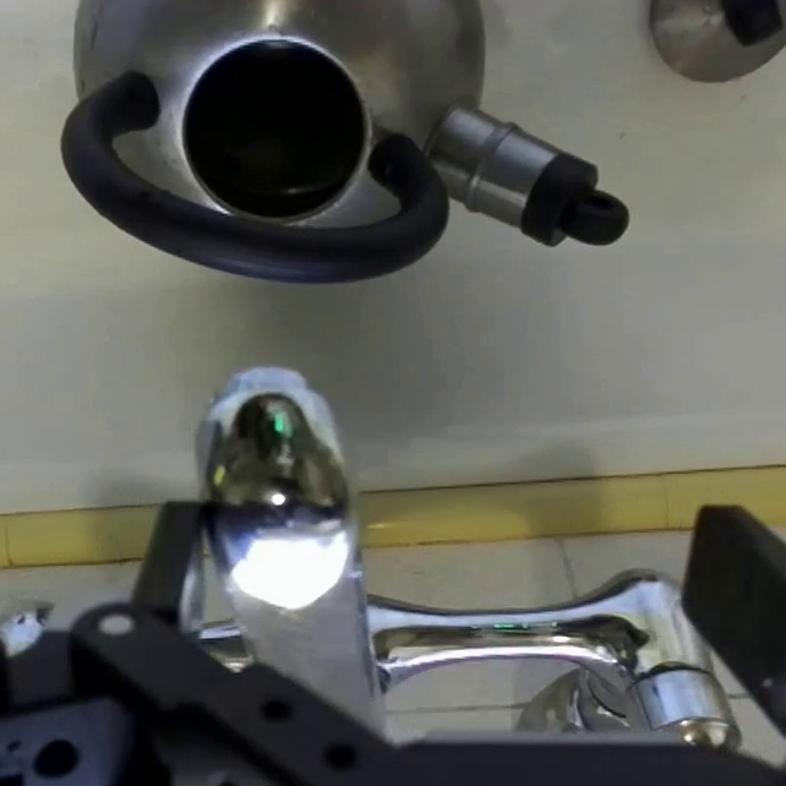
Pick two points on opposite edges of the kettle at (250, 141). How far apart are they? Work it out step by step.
Physical size ≈ 19.0 cm
Opposite edges: (61, 141), (542, 141)
Apparent size = 542 - 61 = 481 px
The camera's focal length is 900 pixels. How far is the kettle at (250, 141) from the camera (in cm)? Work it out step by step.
Distance from the camera = focal length × physical size / apparent size = 900 × 19.0 / 481 = 35.6 cm
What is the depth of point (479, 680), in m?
0.389
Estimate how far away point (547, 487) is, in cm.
44.6
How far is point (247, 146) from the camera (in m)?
0.379
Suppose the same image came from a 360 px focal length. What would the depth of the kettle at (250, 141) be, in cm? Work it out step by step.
Distance from the camera = focal length × physical size / apparent size = 360 × 19.0 / 481 = 14.2 cm
